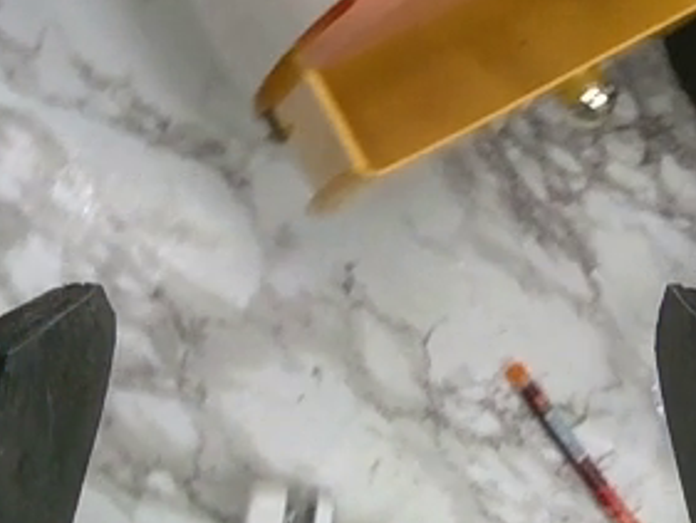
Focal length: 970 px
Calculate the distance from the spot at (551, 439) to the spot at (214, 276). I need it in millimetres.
190 millimetres.

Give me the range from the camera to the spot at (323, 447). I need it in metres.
0.474 metres.

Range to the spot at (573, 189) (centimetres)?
51.8 centimetres.

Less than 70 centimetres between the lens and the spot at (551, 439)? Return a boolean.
True

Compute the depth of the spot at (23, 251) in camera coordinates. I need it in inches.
17.8 inches.

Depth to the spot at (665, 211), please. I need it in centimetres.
53.0 centimetres.

